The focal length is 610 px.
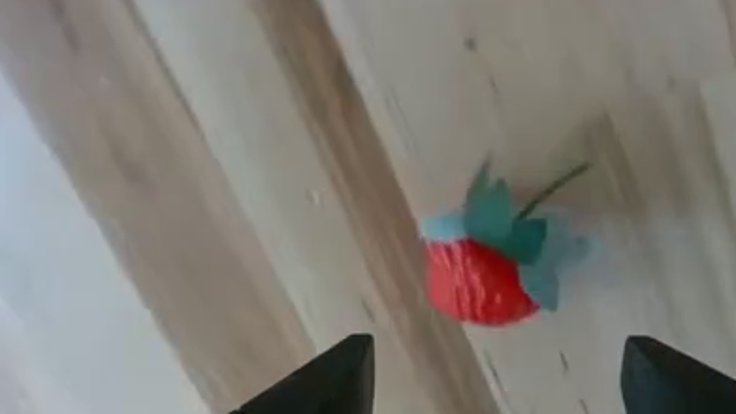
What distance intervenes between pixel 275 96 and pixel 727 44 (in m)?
0.115

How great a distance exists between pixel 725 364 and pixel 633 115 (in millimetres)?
79

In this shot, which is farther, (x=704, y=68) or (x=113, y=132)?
(x=113, y=132)

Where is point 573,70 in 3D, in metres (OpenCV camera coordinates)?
(0.051, -0.034, 0.150)

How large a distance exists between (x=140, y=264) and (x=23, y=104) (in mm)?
53

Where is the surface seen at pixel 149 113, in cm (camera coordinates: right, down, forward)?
(-5.8, -2.5, 17.9)

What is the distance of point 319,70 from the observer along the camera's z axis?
0.165 meters

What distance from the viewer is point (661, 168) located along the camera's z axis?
0.151m

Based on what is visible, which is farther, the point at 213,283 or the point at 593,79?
the point at 213,283

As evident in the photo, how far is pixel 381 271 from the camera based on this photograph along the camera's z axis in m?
0.177

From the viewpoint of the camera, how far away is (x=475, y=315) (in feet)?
0.514

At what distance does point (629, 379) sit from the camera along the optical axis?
97mm

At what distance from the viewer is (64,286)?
0.201 m

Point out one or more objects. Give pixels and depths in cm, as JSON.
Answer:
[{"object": "red strawberry", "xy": [482, 281], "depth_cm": 15.3}]

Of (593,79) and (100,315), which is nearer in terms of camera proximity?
(593,79)

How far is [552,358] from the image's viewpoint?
0.566 ft

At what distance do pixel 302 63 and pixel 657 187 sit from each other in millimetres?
98

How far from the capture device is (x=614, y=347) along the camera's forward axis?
16.7 cm
